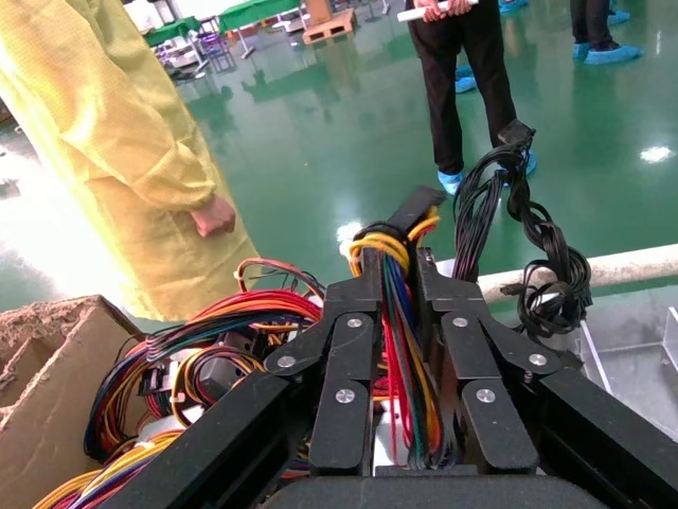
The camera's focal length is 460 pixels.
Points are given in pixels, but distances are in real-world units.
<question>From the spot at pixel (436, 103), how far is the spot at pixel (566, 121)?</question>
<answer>3.3 feet</answer>
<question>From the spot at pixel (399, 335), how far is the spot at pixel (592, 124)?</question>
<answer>8.9 feet</answer>
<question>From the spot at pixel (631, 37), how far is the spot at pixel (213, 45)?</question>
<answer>16.6 feet</answer>
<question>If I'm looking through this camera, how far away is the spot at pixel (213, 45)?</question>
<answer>20.7 feet</answer>
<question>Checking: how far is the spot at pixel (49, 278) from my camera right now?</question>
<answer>9.2 feet</answer>
